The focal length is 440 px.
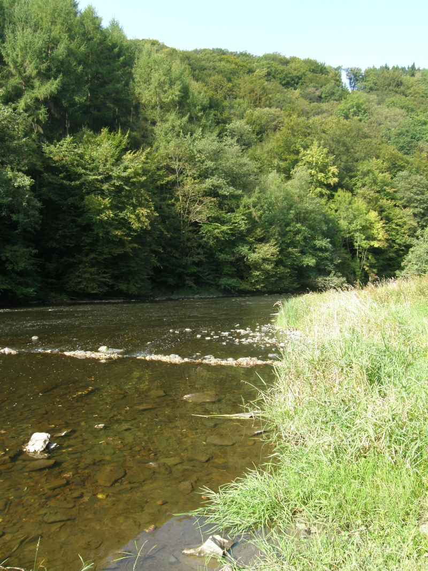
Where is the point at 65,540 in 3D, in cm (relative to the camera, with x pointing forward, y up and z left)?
(389, -224, 131)

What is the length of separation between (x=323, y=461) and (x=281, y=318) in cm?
1268

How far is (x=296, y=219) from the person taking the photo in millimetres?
50250

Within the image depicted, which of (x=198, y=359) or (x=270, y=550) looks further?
(x=198, y=359)

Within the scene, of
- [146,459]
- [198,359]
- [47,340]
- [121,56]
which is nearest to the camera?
[146,459]

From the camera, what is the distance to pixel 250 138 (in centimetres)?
6838

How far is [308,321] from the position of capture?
9.18 m

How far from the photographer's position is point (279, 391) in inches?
274

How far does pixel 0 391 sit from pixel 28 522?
4488mm

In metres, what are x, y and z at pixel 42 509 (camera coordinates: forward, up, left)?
(4.38, -2.21, 1.69)

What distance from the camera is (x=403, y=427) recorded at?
443 cm

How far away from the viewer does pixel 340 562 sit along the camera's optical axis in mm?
3197

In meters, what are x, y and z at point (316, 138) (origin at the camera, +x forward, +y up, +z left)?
(68.31, 22.55, -15.76)

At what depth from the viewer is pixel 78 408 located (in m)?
7.33

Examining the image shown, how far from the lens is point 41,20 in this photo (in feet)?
124

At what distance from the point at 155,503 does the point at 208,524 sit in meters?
0.66

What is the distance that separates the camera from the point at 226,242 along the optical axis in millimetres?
41562

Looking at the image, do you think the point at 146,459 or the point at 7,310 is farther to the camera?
the point at 7,310

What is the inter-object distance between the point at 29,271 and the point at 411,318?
24.2 meters

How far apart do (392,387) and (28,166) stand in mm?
27099

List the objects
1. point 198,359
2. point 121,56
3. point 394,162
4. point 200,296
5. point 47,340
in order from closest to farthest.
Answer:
point 198,359
point 47,340
point 200,296
point 121,56
point 394,162

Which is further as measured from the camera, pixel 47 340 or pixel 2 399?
pixel 47 340

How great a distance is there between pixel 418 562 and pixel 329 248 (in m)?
49.1
